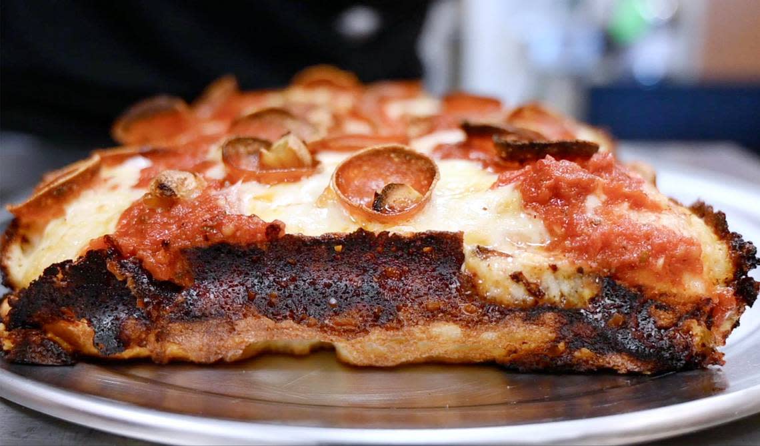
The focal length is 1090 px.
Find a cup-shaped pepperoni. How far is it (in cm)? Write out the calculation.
Position in the image: (385, 183)
Opposite edges: (332, 188), (438, 177)
Span in the image = sqrt((438 - 332)^2 + (188 - 177)^2) = 107 px
True span ≈ 3.2 cm
Distance = focal length * true span / span in the image = 1090 * 3.2 / 107 = 32.6 cm
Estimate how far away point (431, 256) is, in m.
0.314
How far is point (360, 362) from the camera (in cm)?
32.9
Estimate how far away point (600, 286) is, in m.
0.312
